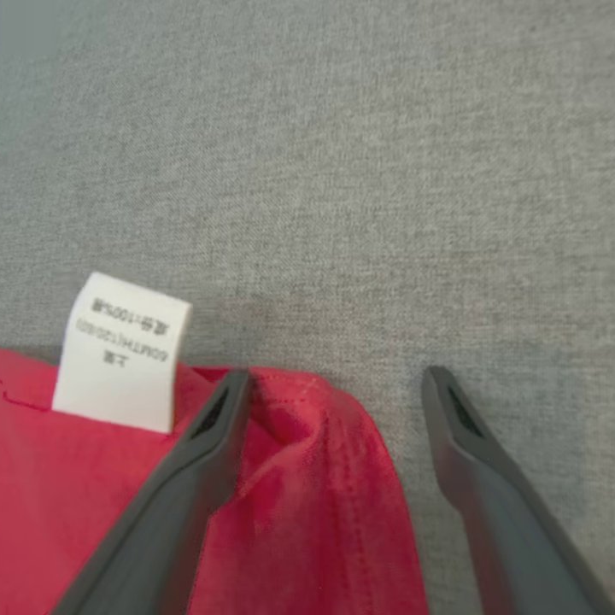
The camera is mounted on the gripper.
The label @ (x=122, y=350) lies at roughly 0.08 metres from the camera.
